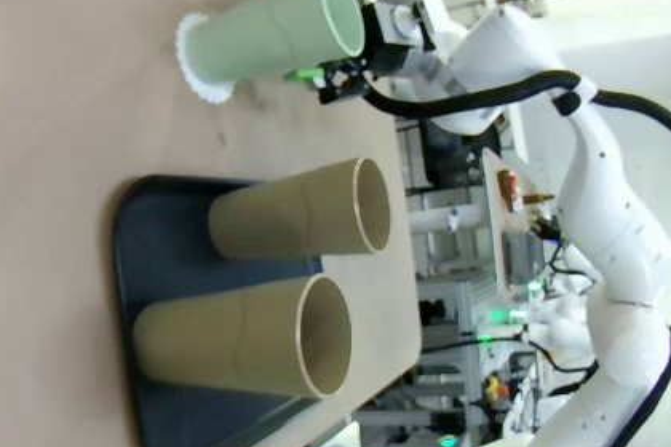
estimated depth of the white coaster seen at (213,91)	57.6 cm
the tan cup seen at (277,339) width across	7.2 cm
the tan cup seen at (277,339) maximum length	16.5 cm
distance from camera to the green cup seen at (304,24)	47.1 cm
greater camera distance (the black tray seen at (195,428), the tan cup seen at (277,339))	the black tray
